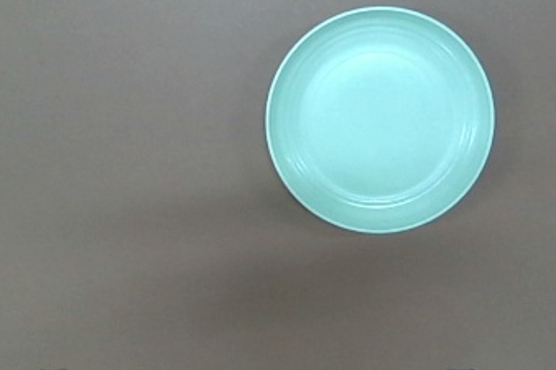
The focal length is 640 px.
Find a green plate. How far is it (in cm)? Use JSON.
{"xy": [380, 111], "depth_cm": 57.0}
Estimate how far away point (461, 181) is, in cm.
56.3
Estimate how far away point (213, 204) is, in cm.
58.9
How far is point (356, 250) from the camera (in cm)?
59.6
